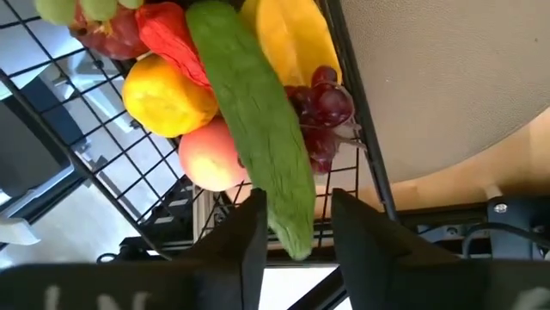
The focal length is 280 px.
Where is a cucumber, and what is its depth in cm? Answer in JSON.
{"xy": [253, 112], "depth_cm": 14.4}
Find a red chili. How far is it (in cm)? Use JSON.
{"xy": [168, 39], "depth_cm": 16.9}
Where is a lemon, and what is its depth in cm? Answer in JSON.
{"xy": [163, 90], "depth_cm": 19.4}
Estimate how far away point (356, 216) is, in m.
0.08
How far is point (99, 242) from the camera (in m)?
2.06
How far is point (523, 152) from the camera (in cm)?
23.1
